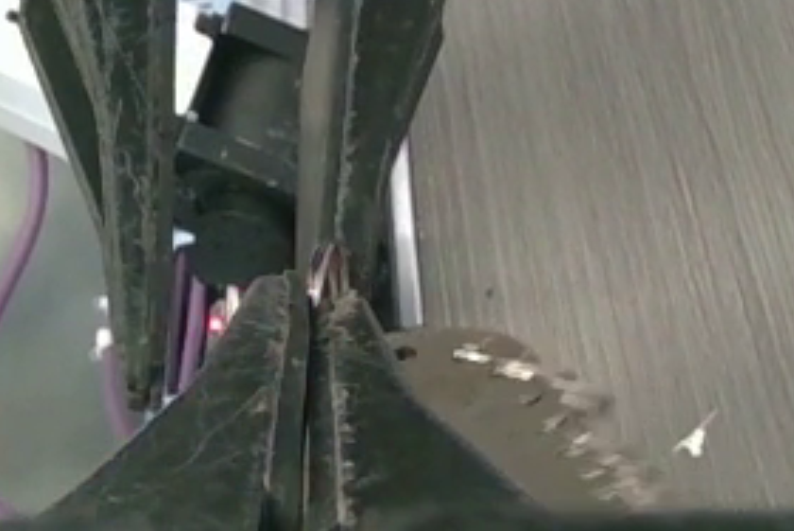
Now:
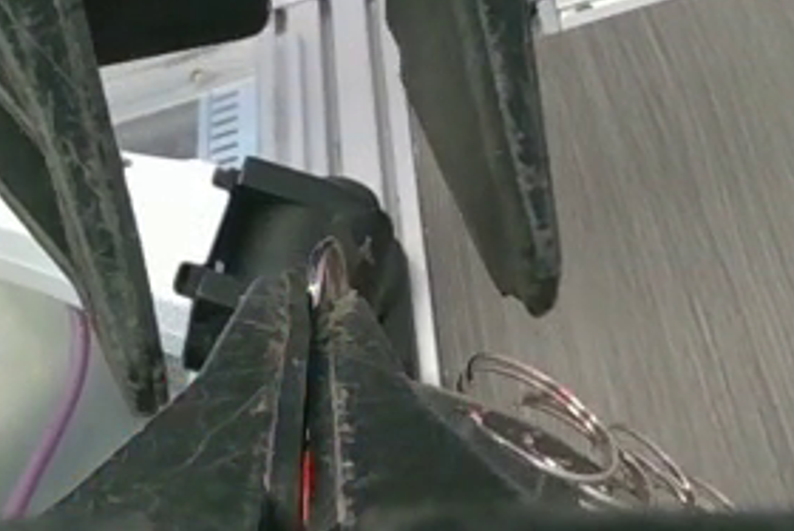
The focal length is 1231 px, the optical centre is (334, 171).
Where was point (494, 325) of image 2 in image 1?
[473, 184]
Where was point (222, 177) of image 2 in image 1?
[206, 22]
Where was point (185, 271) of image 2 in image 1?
hidden
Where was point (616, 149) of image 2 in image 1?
[605, 8]
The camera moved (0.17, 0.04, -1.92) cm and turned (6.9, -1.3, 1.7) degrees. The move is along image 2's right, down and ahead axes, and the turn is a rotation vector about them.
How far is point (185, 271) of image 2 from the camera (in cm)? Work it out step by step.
Match in image 1: hidden, so can't triangulate
Depth by eye ≈ 45.3 cm
